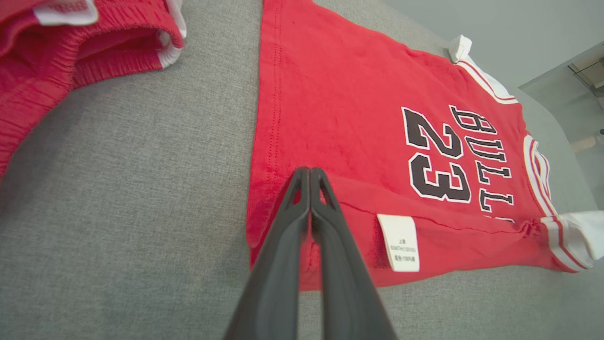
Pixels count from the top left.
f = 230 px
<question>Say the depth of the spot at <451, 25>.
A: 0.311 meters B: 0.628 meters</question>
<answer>B: 0.628 meters</answer>
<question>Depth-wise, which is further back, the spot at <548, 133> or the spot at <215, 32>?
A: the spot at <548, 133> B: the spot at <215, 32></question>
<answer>A: the spot at <548, 133></answer>
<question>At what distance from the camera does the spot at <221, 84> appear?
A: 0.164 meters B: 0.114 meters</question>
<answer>A: 0.164 meters</answer>
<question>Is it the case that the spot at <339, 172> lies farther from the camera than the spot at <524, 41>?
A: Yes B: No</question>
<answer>B: No</answer>
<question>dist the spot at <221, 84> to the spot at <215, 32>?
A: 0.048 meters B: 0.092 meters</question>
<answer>A: 0.048 meters</answer>
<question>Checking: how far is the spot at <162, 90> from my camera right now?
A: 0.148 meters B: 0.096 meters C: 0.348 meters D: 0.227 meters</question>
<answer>A: 0.148 meters</answer>
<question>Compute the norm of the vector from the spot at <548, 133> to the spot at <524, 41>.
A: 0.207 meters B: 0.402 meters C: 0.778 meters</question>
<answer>B: 0.402 meters</answer>
